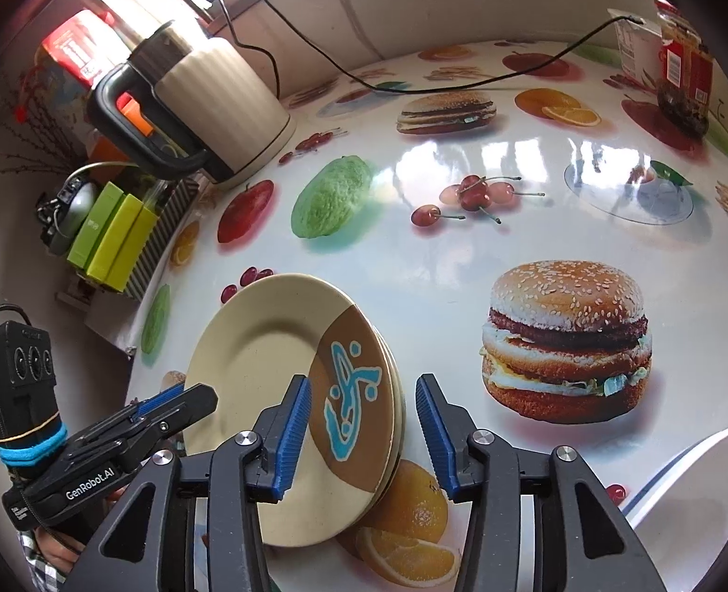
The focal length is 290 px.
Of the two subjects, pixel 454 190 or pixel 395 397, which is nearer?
pixel 395 397

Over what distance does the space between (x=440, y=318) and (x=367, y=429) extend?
6.8cm

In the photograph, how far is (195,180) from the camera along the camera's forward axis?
0.422 m

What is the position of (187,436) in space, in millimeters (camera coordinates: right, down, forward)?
(-116, 91, 147)

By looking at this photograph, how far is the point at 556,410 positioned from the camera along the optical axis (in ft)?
0.333

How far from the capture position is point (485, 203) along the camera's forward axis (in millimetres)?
162

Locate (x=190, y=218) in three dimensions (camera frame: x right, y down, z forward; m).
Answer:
(-0.255, -0.116, 0.359)

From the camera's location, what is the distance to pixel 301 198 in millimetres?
242

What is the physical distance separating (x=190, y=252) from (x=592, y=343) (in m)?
0.392

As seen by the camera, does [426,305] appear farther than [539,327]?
Yes

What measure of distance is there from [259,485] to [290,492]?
0.073 meters

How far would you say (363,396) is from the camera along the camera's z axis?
0.114 meters

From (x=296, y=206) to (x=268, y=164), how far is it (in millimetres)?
121

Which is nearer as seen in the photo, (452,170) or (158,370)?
(452,170)

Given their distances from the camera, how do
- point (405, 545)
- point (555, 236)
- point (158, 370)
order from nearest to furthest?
point (405, 545) < point (555, 236) < point (158, 370)

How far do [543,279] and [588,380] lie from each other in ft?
0.186

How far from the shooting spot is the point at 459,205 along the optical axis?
169 mm

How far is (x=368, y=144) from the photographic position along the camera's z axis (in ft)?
0.780

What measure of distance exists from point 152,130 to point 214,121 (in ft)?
0.796

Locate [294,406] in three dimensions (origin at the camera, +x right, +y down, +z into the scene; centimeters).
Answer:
(-2.4, 3.9, 9.4)

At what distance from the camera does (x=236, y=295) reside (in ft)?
0.546

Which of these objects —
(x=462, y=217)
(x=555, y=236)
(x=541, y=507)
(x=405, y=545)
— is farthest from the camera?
(x=462, y=217)

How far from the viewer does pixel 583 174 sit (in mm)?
138
